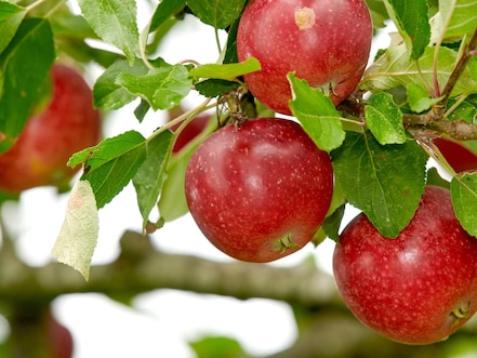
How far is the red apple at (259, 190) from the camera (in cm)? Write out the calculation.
Edges: (184, 187), (333, 187)
Physical span ~ 6.6 cm
Span in pixels = 333 - 184 = 149 px
Focal length ~ 2720 px
Distance = focal length * physical span / span in pixels = 2720 * 6.6 / 149 = 120.5 cm
